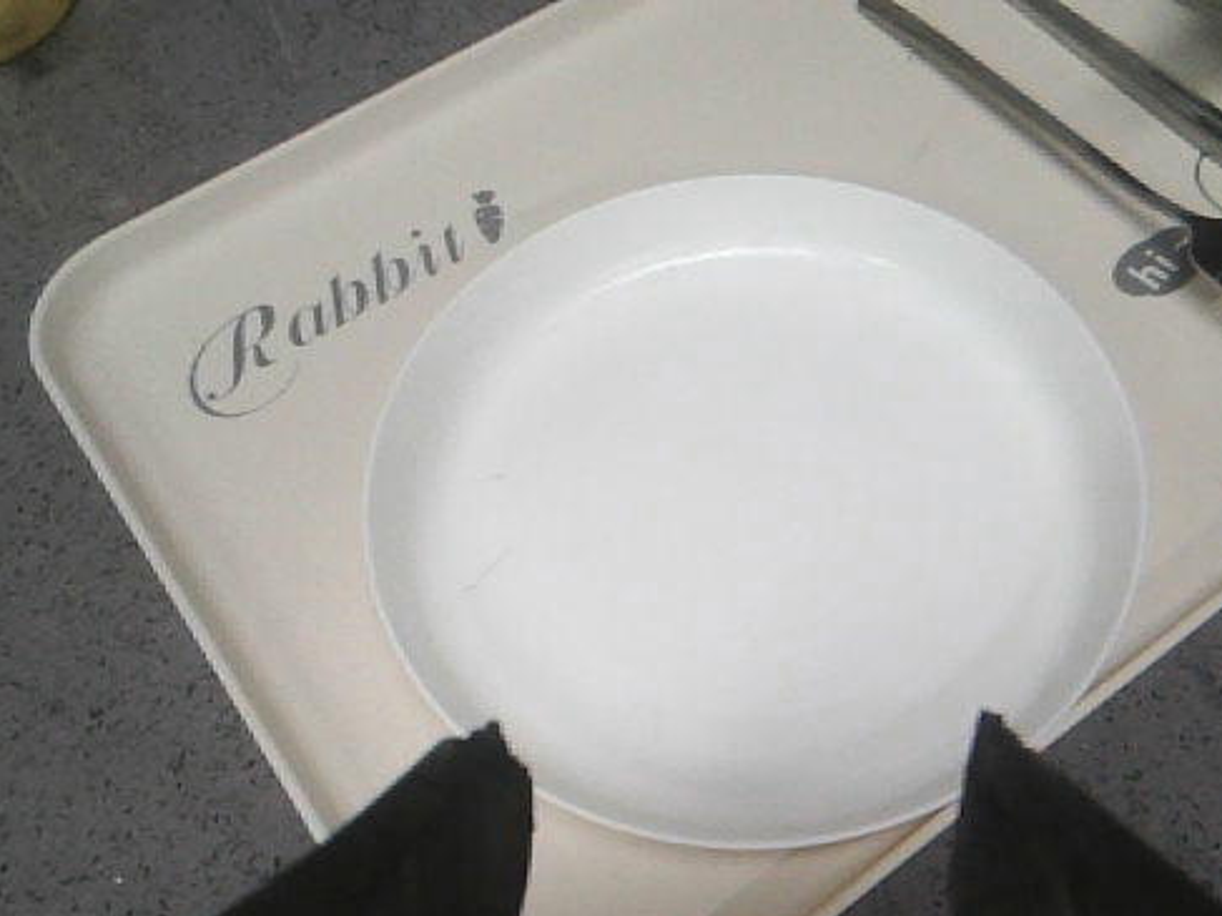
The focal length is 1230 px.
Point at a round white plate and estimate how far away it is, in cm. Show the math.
Pixel: (756, 478)
Edges: (370, 511), (1142, 511)
Span in the image = 1142 − 370 = 772 px
Real span ≈ 18.2 cm
Distance from the camera = focal length × real span ÷ span in the image = 1230 × 18.2 ÷ 772 = 29.0 cm
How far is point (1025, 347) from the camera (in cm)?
32.0
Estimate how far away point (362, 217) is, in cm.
35.8
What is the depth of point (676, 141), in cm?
36.8
